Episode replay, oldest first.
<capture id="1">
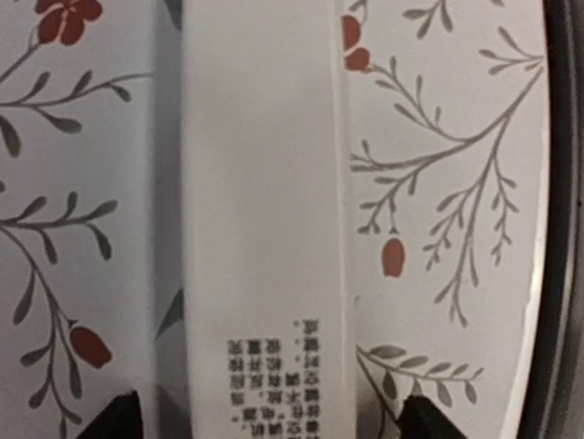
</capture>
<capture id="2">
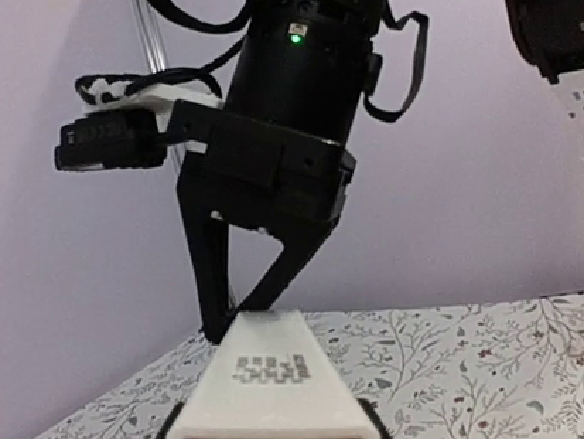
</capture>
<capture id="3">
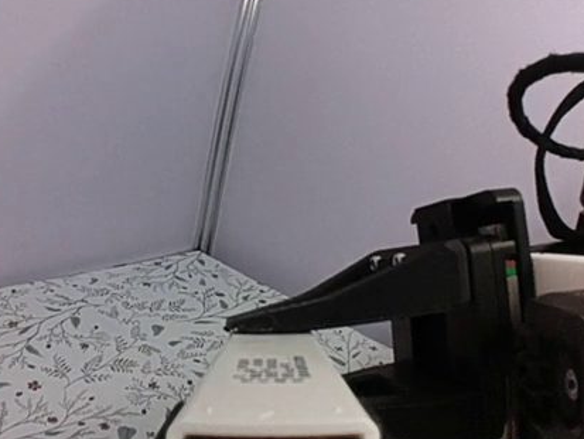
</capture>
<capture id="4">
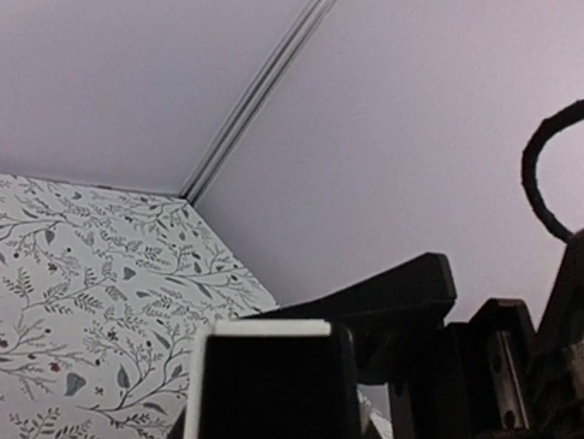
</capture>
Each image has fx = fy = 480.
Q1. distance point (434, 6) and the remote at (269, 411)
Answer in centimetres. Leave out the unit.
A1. 84.6

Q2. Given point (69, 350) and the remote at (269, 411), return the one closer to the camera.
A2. remote at (269, 411)

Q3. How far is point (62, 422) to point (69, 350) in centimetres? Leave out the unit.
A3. 9.3

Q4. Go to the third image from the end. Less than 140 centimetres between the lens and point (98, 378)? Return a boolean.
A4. True

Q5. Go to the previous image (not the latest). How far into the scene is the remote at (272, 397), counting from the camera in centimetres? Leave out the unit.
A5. 7.7

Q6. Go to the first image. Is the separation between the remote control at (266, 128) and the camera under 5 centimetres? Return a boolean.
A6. False

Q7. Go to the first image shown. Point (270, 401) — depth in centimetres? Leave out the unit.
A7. 7.7

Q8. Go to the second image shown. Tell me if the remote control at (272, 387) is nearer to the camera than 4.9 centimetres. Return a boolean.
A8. False

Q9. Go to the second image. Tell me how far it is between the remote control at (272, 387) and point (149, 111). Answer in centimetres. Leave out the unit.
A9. 15.6

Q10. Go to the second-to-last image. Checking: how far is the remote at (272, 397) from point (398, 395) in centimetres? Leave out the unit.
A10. 8.7

